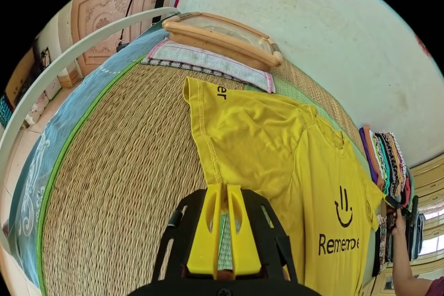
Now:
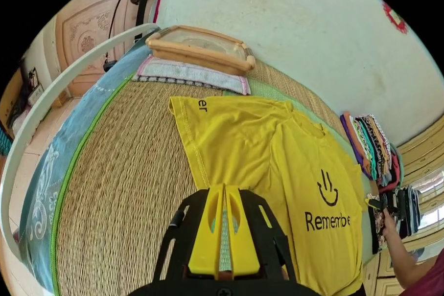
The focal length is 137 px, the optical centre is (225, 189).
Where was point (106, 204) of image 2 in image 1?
[93, 210]
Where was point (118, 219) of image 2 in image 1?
[105, 230]
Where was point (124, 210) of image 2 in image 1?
[113, 220]
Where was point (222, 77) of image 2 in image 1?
[246, 69]
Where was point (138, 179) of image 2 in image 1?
[132, 184]
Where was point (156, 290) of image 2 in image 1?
on the gripper
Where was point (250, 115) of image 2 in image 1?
[274, 114]
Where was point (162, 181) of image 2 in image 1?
[162, 189]
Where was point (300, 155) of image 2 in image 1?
[322, 168]
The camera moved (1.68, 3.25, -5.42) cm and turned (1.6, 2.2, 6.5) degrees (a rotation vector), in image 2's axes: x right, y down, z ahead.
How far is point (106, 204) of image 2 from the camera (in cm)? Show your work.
Same point in image 1: (93, 210)
Lens distortion: too large to triangulate
Estimated depth ≈ 19.8 cm
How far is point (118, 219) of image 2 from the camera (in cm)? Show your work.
Same point in image 1: (105, 230)
Lens distortion: too large to triangulate
Estimated depth ≈ 20.1 cm
